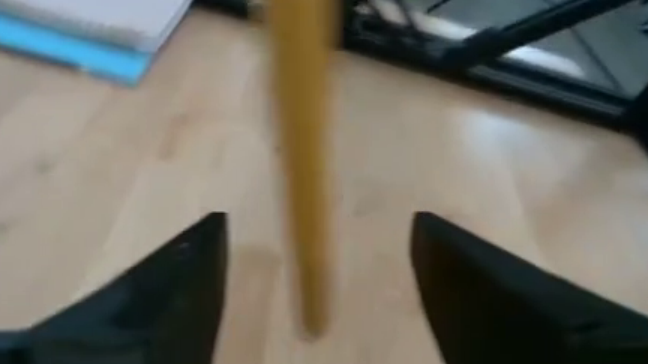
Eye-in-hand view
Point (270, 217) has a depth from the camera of 0.307 m.
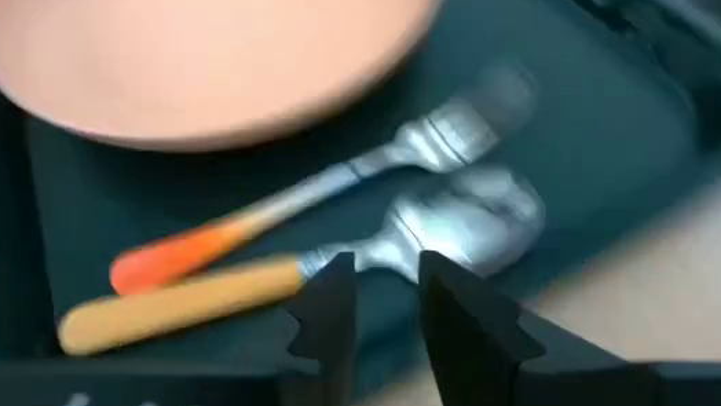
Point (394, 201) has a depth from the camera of 0.188 m.
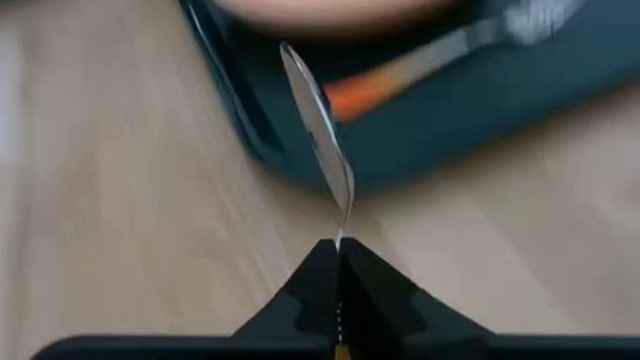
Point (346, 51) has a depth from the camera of 0.272 m.
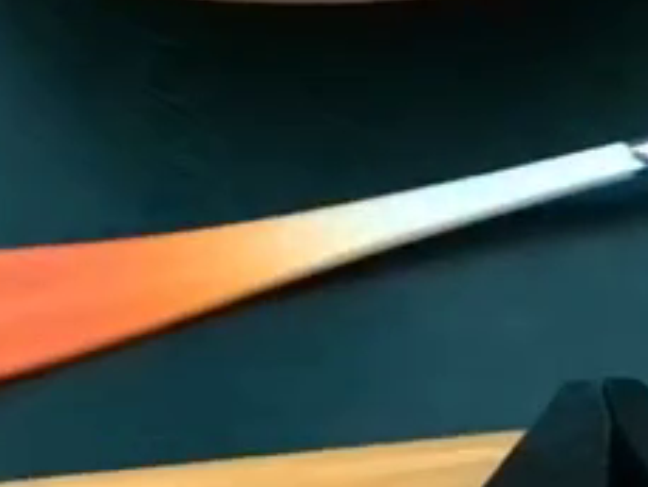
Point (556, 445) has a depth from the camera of 0.082 m.
